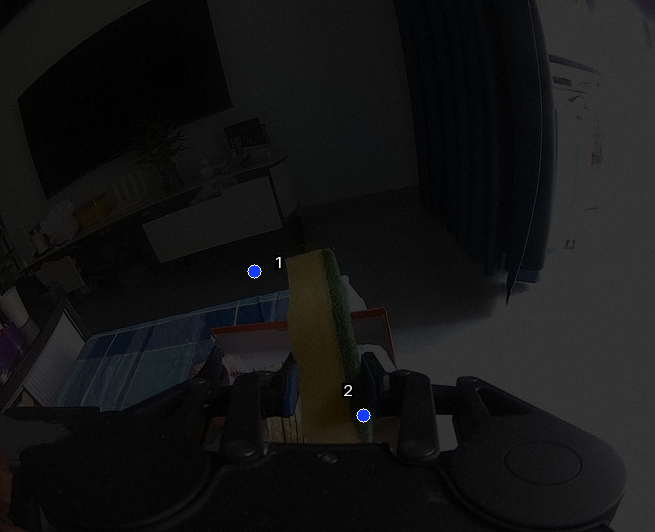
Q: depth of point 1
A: Close to 137.4 centimetres.
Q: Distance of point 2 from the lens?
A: Roughly 11.8 centimetres.
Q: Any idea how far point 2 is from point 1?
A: roughly 131.0 centimetres
